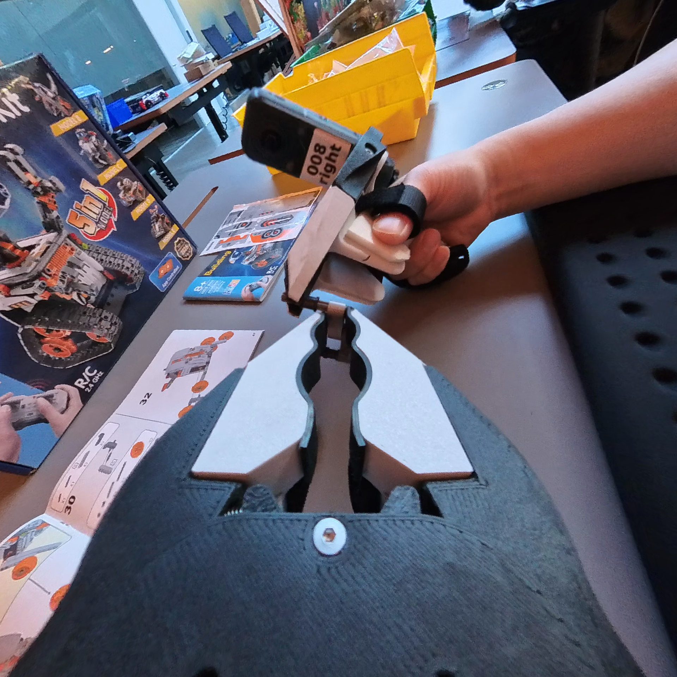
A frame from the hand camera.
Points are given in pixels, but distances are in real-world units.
The Euclidean distance from the spot at pixel (198, 52) to the spot at pixel (565, 467) measures 138.7 inches.
In this photo, of the spot at pixel (345, 5) and the spot at pixel (198, 52), the more distant one is the spot at pixel (198, 52).
The distance from the camera to the spot at pixel (108, 318) is 12.3 inches.
The camera's distance to the spot at pixel (565, 467) comes out to 5.6 inches.
